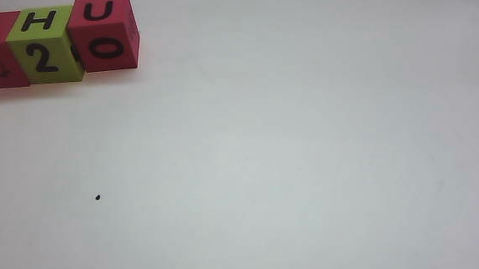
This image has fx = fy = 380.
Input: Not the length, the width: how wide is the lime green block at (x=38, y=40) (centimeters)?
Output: 5.0 cm
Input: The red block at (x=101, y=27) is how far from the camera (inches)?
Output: 13.3 in
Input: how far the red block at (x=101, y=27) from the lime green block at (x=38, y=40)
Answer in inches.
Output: 2.1 in
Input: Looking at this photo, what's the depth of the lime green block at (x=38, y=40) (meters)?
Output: 0.330 m
